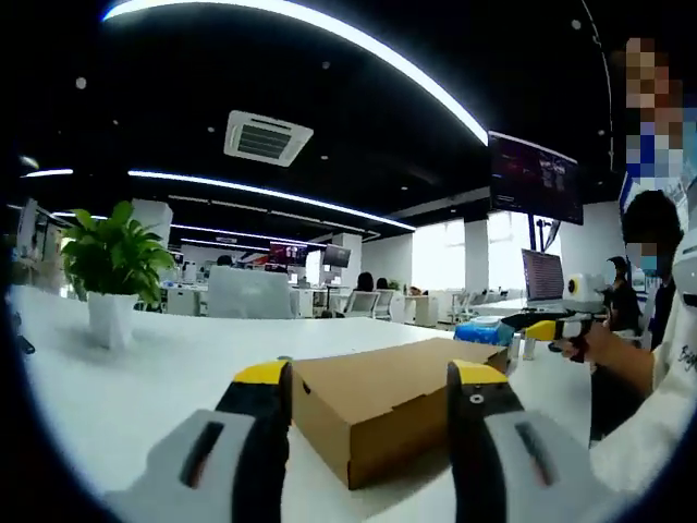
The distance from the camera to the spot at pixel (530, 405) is 25 centimeters.
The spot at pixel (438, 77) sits 144 centimeters from the camera.
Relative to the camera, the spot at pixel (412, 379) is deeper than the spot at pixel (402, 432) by 6 centimeters.
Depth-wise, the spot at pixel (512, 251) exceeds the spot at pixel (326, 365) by 384 centimeters.
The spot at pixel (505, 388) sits 7 centimeters from the camera.
